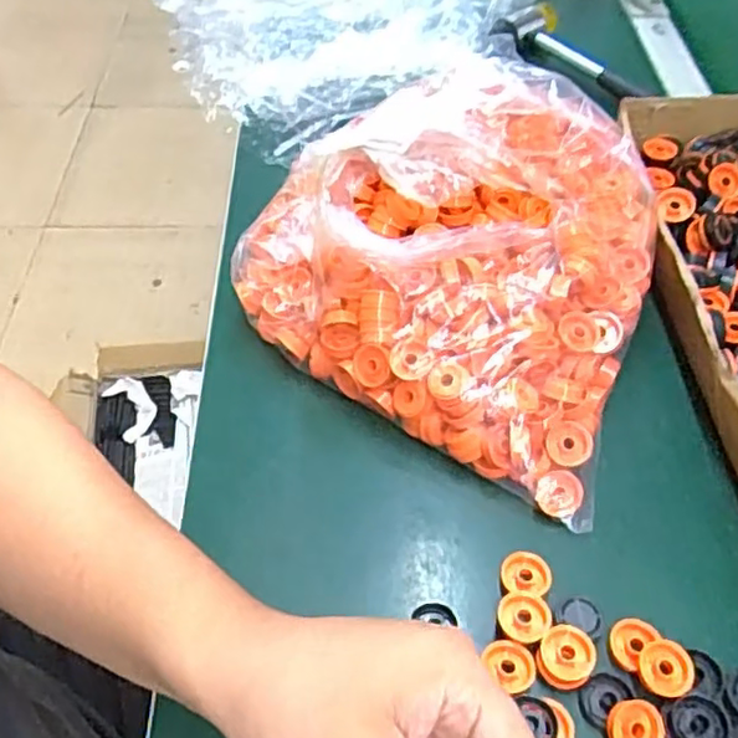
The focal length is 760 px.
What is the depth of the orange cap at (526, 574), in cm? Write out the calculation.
Edges: (499, 574), (552, 574)
Physical span ≈ 2.8 cm
Apparent span = 552 − 499 = 53 px
Depth = focal length × physical span ÷ apparent span = 760 × 2.8 ÷ 53 = 40.2 cm
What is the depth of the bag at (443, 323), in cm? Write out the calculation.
Edges: (236, 243), (595, 456)
Physical span ≈ 27.1 cm
Apparent span = √((595 − 236)² + (456 − 243)²) = 417 px
Depth = focal length × physical span ÷ apparent span = 760 × 27.1 ÷ 417 = 49.4 cm
